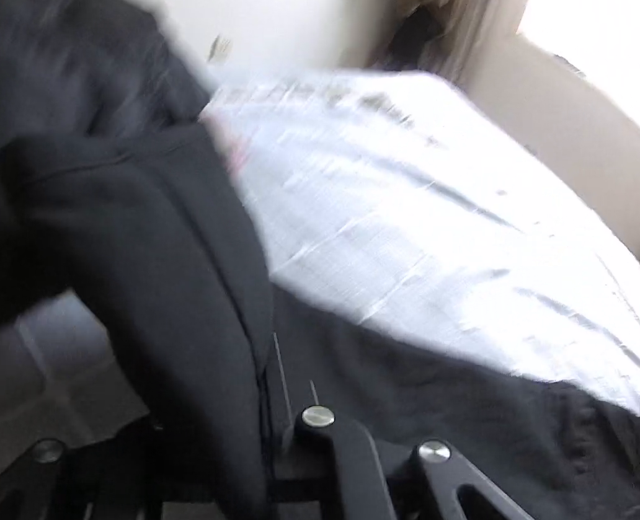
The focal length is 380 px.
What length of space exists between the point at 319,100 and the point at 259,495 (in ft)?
2.002

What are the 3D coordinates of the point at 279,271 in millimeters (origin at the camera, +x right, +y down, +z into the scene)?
(-30, 9, 284)

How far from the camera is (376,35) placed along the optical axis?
5.842 feet

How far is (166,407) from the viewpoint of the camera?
6.4 centimetres

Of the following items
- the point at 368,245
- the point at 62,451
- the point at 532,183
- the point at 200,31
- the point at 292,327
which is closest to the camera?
the point at 62,451

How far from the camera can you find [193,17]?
100.0 cm

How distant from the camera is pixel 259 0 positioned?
114.8 cm

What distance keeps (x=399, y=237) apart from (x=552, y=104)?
2099mm

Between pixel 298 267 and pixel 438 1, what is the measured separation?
6.010ft

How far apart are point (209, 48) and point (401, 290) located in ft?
3.894

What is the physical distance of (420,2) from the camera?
5.015 feet

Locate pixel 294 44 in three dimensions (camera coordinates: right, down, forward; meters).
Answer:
(-0.069, -0.896, 1.423)

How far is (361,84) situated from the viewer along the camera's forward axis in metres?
0.758

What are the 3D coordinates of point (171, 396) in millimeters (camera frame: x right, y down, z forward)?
(-26, 26, 63)

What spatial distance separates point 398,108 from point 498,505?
77.9 centimetres

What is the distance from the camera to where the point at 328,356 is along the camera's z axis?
0.207 m

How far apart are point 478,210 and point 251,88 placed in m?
0.383

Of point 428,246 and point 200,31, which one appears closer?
point 428,246

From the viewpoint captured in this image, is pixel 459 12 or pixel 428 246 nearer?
pixel 428 246

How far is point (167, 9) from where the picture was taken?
2.998 feet

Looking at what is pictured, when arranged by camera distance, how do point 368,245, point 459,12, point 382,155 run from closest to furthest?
point 368,245 → point 382,155 → point 459,12

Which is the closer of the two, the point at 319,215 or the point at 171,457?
the point at 171,457

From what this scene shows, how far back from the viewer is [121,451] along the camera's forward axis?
0.065 m
